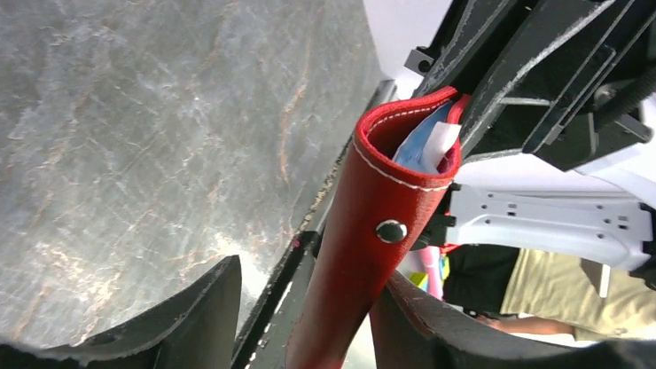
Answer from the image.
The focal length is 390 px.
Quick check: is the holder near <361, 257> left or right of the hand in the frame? right
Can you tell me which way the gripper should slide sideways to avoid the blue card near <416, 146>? left
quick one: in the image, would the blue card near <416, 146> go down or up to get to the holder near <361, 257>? down
